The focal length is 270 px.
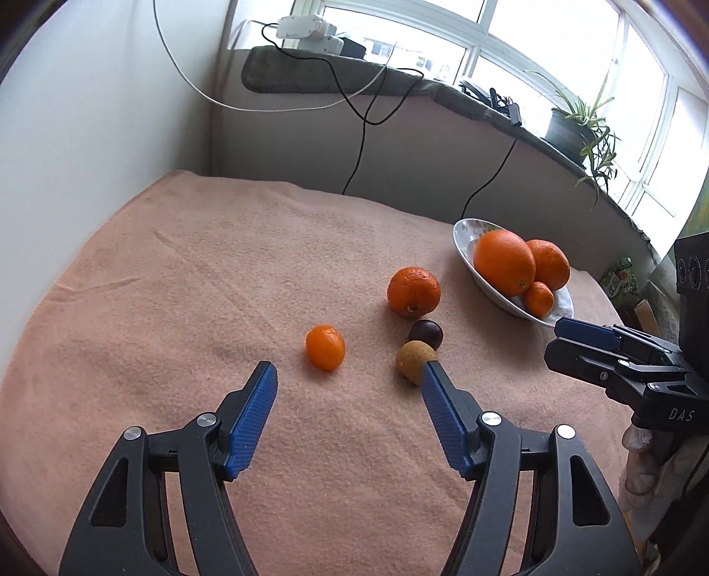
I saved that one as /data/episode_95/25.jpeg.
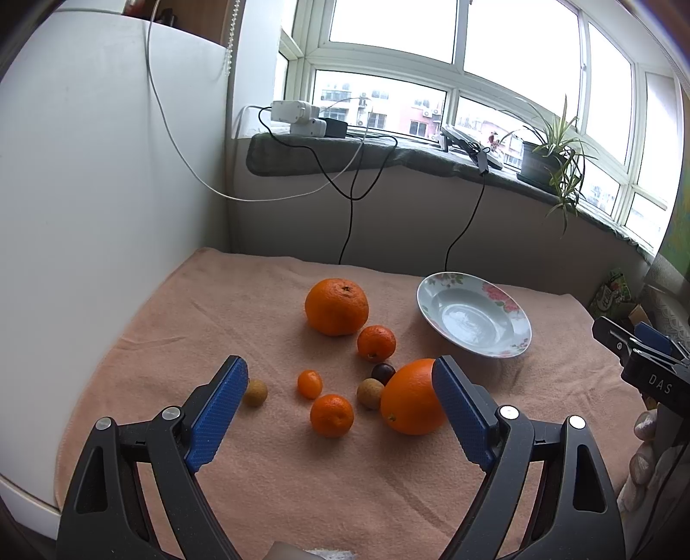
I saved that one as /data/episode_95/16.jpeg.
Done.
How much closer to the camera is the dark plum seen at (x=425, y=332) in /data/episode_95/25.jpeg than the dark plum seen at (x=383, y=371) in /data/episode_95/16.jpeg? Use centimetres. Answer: 6.5 cm
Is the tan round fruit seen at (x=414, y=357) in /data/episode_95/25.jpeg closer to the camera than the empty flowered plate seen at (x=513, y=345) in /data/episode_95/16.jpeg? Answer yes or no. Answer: Yes
